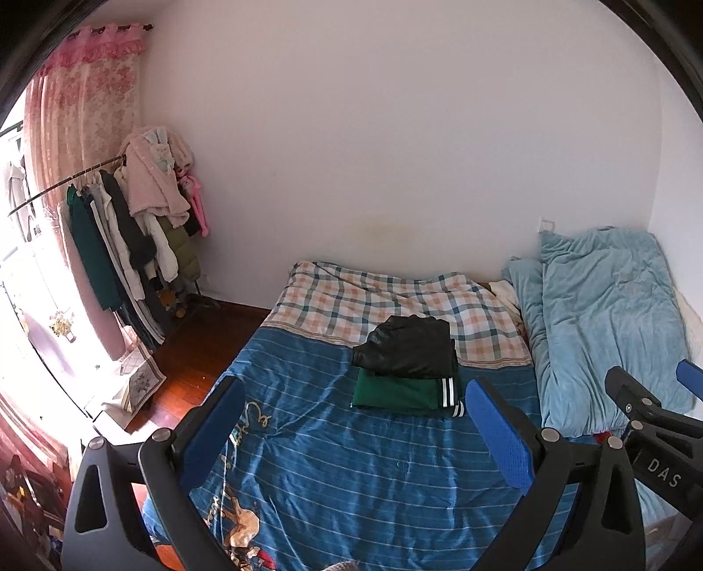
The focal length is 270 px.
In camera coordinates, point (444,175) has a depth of 100.5 centimeters.
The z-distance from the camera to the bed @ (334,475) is 56.0 centimeters.
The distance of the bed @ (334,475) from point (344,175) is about 112.9 centimeters.
